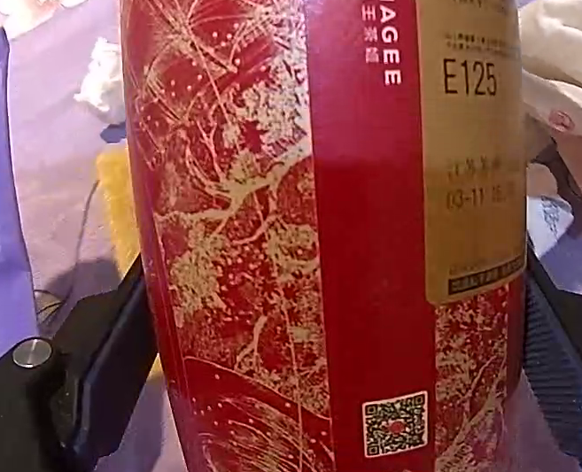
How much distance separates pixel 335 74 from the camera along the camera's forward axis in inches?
2.77

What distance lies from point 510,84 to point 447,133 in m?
0.019

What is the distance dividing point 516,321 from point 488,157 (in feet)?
0.107

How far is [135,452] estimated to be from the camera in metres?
0.179

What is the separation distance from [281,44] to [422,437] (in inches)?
2.53

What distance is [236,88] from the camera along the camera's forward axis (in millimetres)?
73

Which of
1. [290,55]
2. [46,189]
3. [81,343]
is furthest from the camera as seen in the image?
[46,189]

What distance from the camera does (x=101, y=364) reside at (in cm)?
8.6

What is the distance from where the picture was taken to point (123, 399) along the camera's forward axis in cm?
9.2

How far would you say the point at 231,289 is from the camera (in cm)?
8.0

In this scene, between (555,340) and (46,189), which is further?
(46,189)

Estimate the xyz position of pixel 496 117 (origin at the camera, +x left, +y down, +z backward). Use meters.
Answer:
(-0.033, -0.018, -0.081)

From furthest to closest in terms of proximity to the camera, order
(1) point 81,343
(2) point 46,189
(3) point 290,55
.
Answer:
(2) point 46,189 > (1) point 81,343 > (3) point 290,55

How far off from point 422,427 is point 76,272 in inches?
7.61

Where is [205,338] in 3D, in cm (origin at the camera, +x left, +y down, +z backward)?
(1.3, 1.7, -8.5)

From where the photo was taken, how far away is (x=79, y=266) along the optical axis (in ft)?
0.778

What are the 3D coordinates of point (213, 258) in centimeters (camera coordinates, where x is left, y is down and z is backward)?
(1.1, 0.3, -8.0)

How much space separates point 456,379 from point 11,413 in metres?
0.068

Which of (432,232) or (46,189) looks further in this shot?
(46,189)

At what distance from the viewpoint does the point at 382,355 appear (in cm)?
7.9

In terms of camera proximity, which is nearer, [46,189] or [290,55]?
[290,55]

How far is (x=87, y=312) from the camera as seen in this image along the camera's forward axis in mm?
99

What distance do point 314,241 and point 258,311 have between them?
0.014 metres
